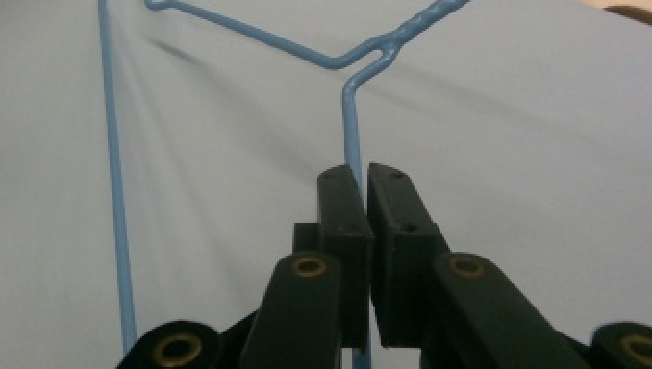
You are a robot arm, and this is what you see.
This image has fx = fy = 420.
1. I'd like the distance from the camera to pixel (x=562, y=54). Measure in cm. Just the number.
23.0
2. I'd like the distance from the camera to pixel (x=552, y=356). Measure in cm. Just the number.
5.4
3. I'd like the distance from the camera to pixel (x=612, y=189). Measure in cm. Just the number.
19.3
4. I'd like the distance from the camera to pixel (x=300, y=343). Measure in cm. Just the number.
5.6
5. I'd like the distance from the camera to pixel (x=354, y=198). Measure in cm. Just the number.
9.2
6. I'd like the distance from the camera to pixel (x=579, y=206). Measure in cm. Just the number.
19.0
